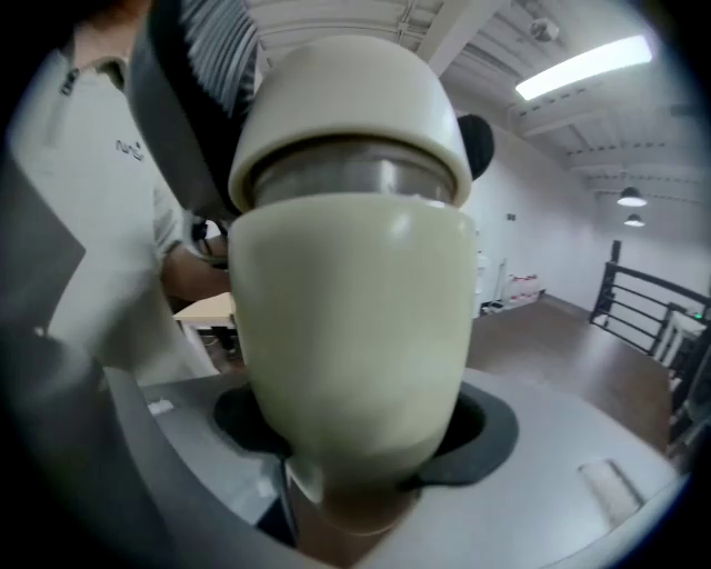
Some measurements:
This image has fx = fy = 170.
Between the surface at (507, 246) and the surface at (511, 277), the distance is 0.48 m.
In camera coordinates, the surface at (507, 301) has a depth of 2.00 m.
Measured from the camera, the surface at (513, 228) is 1.75 m away.
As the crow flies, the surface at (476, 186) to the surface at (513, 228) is 0.87 m.
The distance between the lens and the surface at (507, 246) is 1.81 m.
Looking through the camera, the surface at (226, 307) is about 0.79 m away.
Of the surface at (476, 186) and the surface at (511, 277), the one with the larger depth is the surface at (511, 277).
